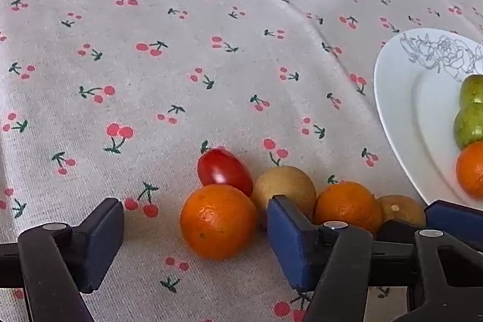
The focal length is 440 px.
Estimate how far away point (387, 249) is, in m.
0.09
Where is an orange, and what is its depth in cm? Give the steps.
Location: (219, 216)
Opposite edges: (194, 251), (240, 191)
Size in pixels = √((240 - 194)² + (251 - 191)²) = 76 px
Real size ≈ 2.9 cm
Distance = focal length × real size / size in pixels = 440 × 2.9 / 76 = 16.8 cm
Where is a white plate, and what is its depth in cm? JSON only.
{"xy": [421, 68], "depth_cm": 27.2}
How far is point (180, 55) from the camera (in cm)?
24.4
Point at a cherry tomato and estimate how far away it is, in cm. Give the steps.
Location: (219, 166)
Opposite edges: (197, 163), (250, 175)
Size in pixels = √((250 - 197)² + (175 - 163)²) = 54 px
Real size ≈ 2.3 cm
Distance = focal length × real size / size in pixels = 440 × 2.3 / 54 = 18.7 cm
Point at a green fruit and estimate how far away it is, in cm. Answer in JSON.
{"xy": [476, 123], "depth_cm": 22.0}
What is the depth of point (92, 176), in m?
0.18
